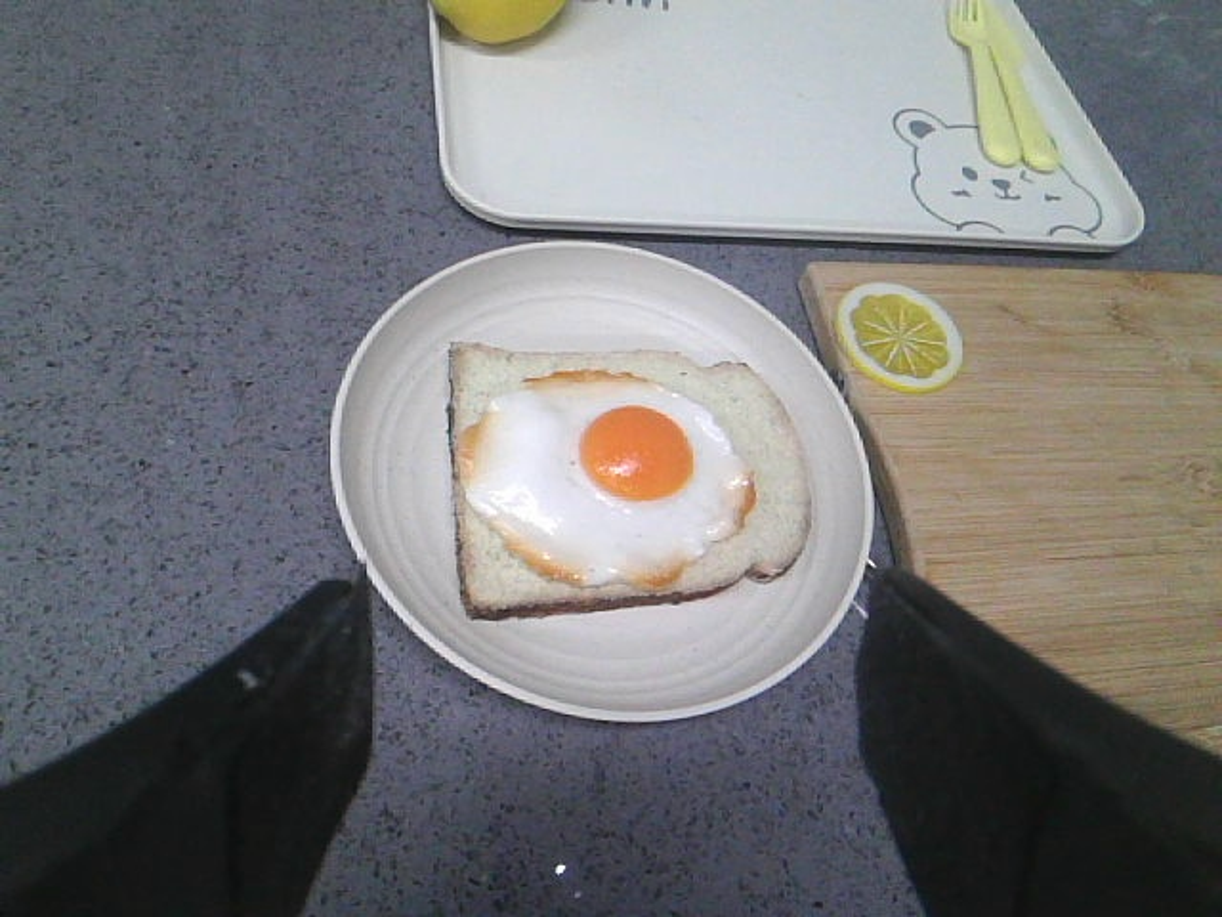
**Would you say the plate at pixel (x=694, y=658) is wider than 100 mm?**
Yes.

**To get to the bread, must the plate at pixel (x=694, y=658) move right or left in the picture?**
Left.

